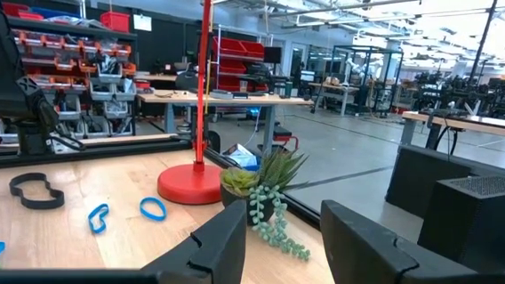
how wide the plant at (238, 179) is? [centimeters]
About 5.6 centimeters
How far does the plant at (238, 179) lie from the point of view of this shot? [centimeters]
About 44.5 centimeters
